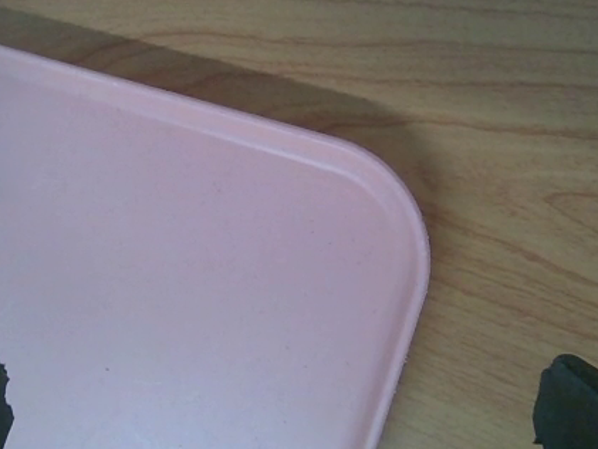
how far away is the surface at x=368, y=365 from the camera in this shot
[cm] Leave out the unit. 16.9
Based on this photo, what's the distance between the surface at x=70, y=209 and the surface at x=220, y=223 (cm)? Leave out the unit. 5.8
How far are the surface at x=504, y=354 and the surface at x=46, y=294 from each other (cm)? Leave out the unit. 15.3
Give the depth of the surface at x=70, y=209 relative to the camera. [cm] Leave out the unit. 19.3
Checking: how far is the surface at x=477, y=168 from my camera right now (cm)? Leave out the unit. 15.9
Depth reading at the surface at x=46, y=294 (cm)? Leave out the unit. 19.7
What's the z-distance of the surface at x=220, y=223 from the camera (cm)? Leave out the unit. 17.9
